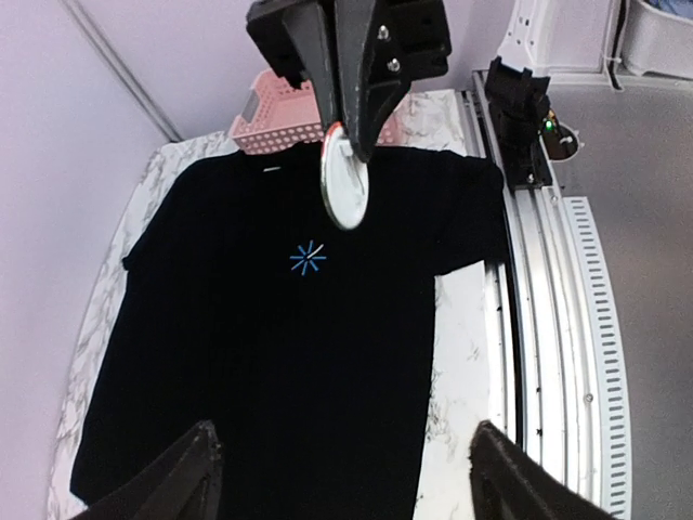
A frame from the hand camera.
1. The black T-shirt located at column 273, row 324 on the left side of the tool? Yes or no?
Yes
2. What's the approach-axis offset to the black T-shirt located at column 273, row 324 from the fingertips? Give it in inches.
Still 13.0 in.
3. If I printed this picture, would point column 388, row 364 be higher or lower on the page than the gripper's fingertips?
Point column 388, row 364 is higher in the picture.
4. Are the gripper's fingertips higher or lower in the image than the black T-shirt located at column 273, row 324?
In the image, the gripper's fingertips appear lower than the black T-shirt located at column 273, row 324.
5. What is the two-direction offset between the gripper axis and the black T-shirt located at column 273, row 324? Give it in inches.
Go 3.7 in to the left and 7.7 in down.
